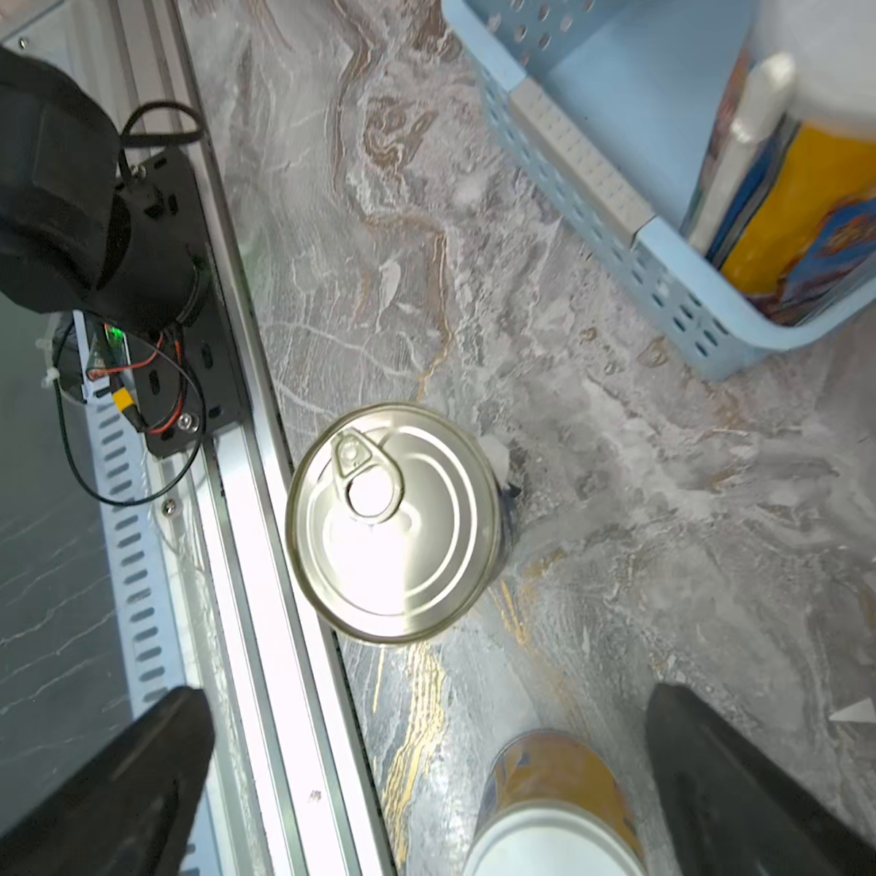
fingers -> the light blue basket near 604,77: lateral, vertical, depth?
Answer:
97 mm right, 133 mm up and 279 mm forward to get there.
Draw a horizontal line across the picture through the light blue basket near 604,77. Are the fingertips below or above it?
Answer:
The fingertips appear below the light blue basket near 604,77 in the picture.
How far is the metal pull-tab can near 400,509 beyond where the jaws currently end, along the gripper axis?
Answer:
Close to 71 mm.
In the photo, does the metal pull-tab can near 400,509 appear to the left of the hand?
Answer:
Yes.
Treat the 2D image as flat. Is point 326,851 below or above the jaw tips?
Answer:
Point 326,851 appears below the jaw tips in the 2D image.
